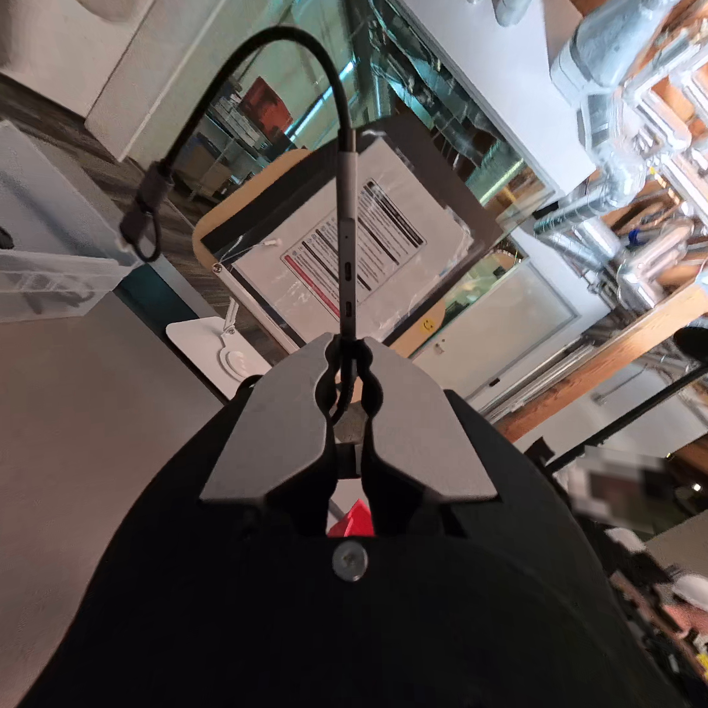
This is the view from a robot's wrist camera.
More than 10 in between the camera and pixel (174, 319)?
yes
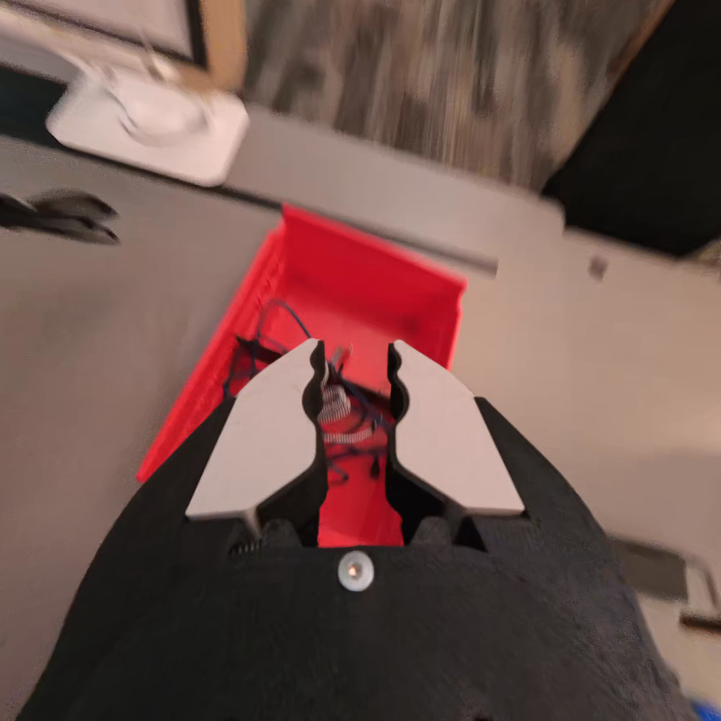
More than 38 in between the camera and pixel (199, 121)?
no
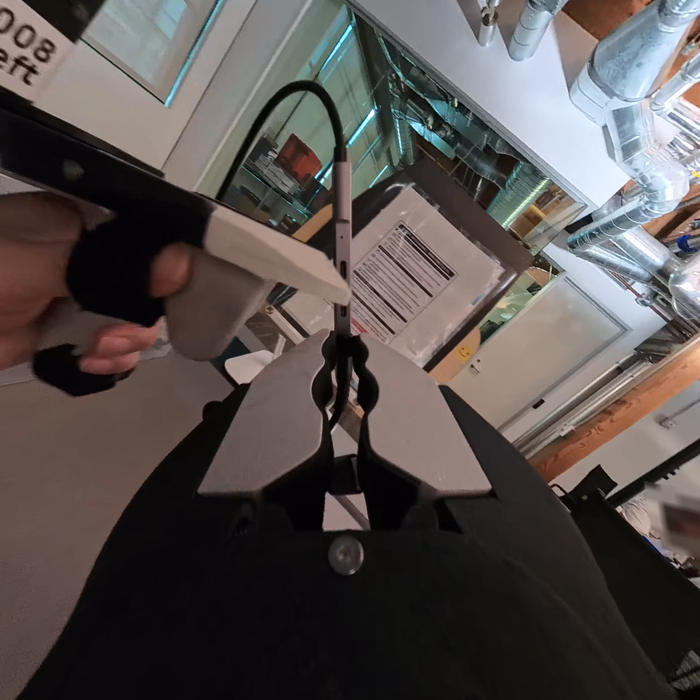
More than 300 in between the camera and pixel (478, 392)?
no
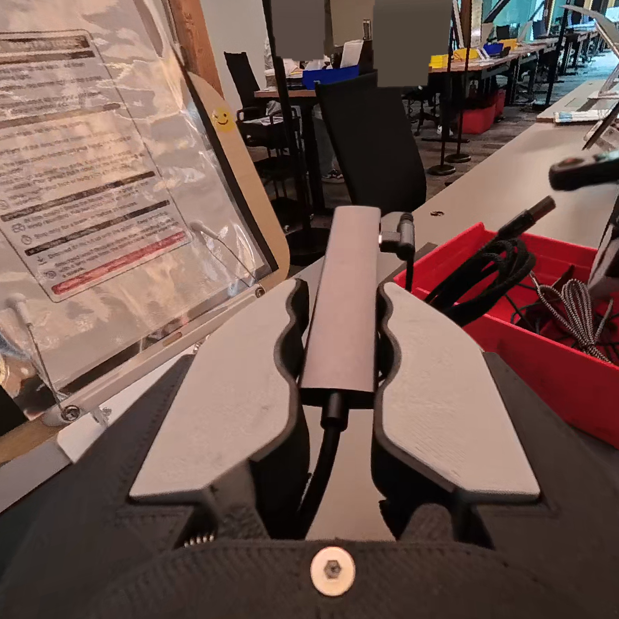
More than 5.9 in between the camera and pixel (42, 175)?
yes
